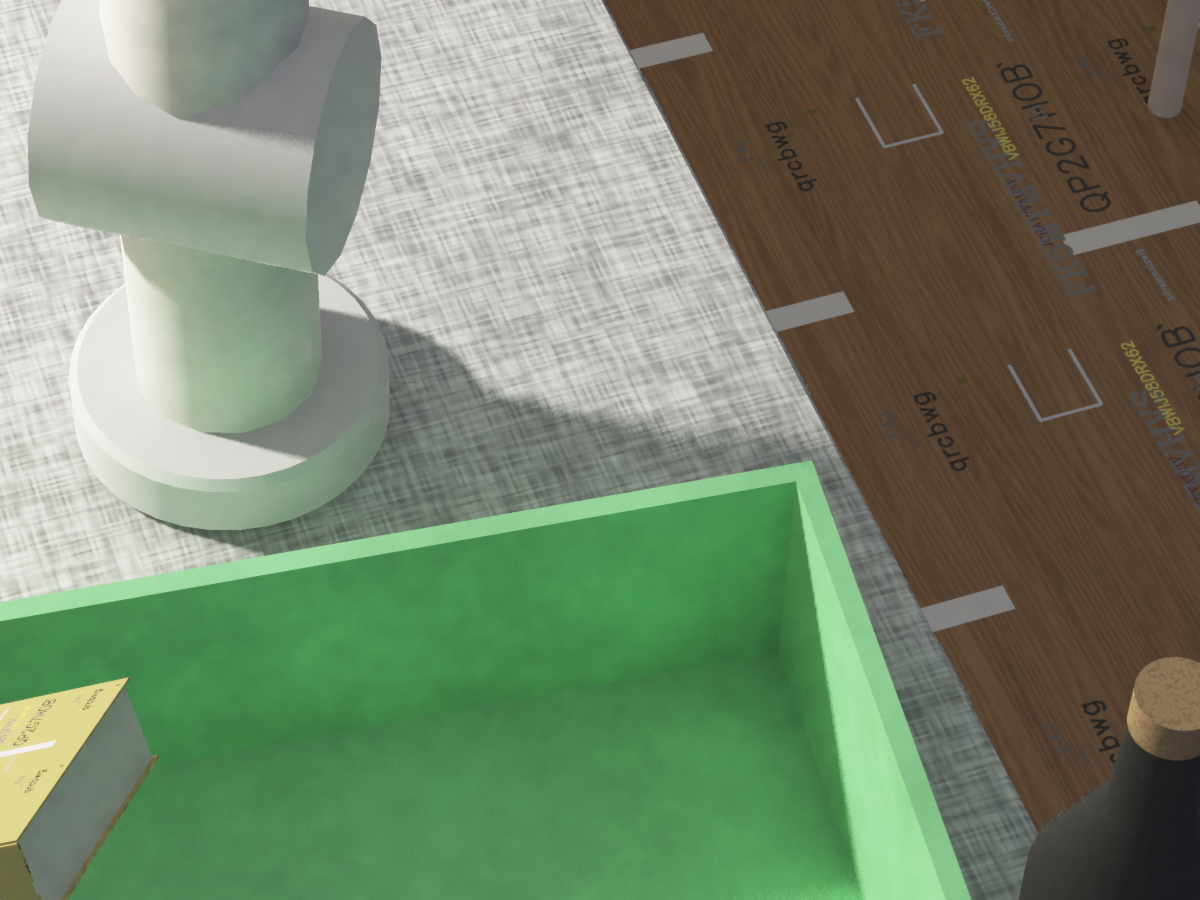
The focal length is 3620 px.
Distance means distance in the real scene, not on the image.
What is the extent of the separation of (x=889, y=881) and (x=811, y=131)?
1.628 m

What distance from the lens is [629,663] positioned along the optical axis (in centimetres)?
155.2

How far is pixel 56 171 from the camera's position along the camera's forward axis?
1477 mm

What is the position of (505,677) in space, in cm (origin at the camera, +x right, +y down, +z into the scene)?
(-4.0, 9.7, 153.8)

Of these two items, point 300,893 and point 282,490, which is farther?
point 282,490

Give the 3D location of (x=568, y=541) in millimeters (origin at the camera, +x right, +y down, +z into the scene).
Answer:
(-13, 37, 1476)

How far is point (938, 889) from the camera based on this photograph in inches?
53.66

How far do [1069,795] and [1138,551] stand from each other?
23.4 cm

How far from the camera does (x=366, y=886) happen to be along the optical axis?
1.490 meters

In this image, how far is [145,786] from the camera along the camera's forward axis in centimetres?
151.9

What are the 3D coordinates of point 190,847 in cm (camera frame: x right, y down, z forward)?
(-17.0, 16.5, 150.0)

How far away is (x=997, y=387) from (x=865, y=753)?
1414 millimetres

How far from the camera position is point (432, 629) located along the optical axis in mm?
1500

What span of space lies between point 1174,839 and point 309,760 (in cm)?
43.5

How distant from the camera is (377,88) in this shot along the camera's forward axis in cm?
154.1

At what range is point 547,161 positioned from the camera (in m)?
1.763

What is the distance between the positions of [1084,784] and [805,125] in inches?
26.89

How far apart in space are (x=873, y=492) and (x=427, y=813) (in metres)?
1.284

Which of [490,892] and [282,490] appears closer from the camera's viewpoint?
[490,892]

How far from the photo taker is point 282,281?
1.544m
